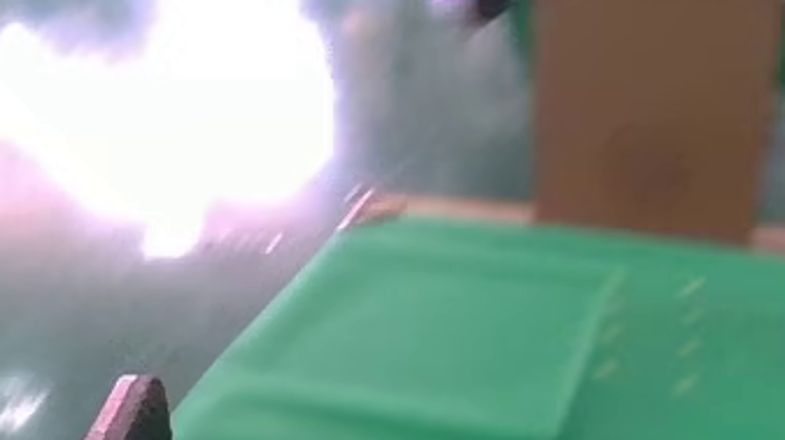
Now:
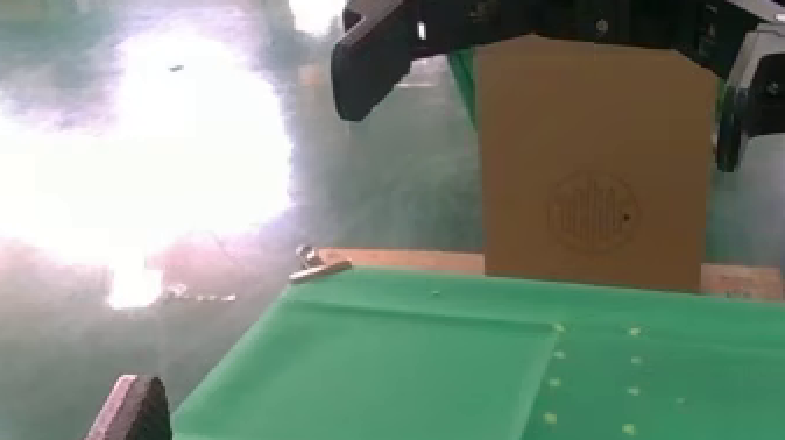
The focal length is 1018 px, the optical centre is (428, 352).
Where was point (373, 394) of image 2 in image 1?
[424, 340]
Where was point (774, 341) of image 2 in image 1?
out of view
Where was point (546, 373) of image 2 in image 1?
[598, 327]
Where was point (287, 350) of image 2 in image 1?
[337, 293]
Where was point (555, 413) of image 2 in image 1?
[608, 366]
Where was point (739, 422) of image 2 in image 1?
out of view
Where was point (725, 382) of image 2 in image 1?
[782, 343]
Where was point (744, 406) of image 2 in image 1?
out of view
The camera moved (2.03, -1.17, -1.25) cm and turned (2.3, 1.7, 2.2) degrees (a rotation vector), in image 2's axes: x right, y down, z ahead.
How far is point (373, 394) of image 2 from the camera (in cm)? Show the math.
Same point in image 1: (424, 340)
Lens distortion: small
Corrected for the turn = (424, 340) rotated by (-2.3, -1.7, -2.2) degrees = (394, 382)
Parallax in x = 394 - 373 = 21 px
Pixels from centre = 394 - 428 = -34 px
Depth = (focal length * move right - pixels from centre * move ahead) / parallax = (1018 * 2.03 - (-34) * (-1.25)) / 21 = (2066.54 - 42.5) / 21 = 2024.04 / 21 = 96.4 cm
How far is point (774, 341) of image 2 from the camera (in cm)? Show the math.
Same point in image 1: out of view, so can't triangulate
Estimated depth ≈ 108.4 cm
